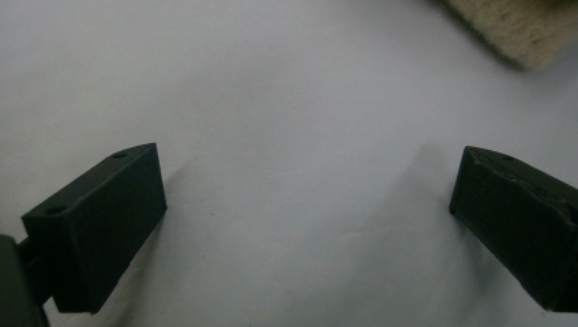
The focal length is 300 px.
(1) Estimate the distance that separates the spot located at column 518, row 32 and the spot at column 525, row 67.
Solution: 0.7 in
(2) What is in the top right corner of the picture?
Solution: It is part of a fuzzy beige item, though it's not clear exactly what it is.
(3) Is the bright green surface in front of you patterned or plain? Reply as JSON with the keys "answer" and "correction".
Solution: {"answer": "plain", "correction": "The surface is a pale whitish grey, not bright green."}
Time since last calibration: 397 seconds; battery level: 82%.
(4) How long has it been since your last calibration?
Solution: It has been 397 seconds since my last calibration.
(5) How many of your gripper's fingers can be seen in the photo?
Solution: Two fingers
